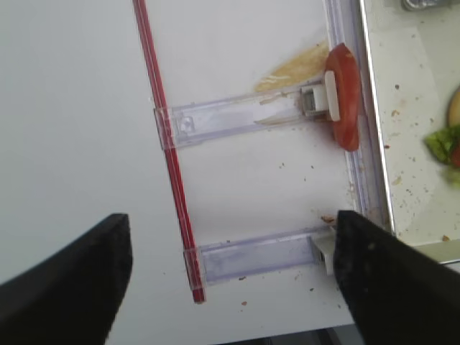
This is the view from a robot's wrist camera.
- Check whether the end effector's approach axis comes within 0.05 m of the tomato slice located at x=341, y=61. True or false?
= false
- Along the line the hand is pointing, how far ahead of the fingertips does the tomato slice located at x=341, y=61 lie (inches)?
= 6.8
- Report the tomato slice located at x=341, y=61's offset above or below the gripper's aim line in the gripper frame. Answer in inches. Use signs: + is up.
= 1.5
